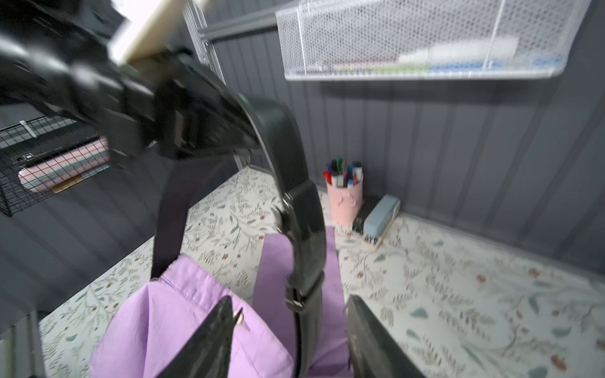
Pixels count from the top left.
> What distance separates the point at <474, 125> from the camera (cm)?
About 41.0 cm.
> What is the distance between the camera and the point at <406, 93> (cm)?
About 44.5 cm.
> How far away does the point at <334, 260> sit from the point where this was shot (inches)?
About 19.8 in.
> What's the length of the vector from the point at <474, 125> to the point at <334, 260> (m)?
About 0.373 m.
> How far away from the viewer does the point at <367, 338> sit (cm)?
About 7.6 cm.
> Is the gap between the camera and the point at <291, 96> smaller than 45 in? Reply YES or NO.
YES.
